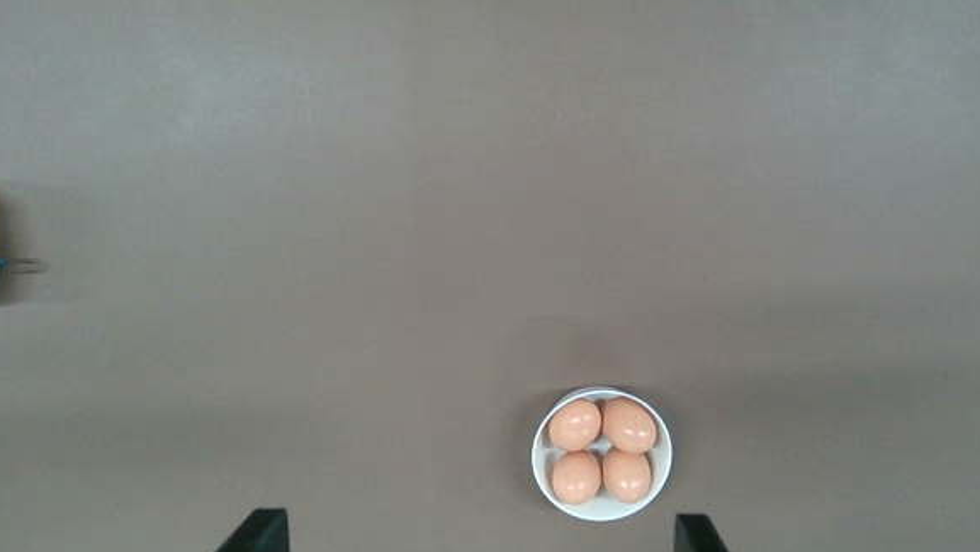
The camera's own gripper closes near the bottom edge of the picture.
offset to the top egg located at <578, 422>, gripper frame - Right: 0.05 m, down: 0.10 m and forward: 0.37 m.
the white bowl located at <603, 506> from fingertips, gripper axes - Right: 0.08 m, down: 0.17 m and forward: 0.38 m.
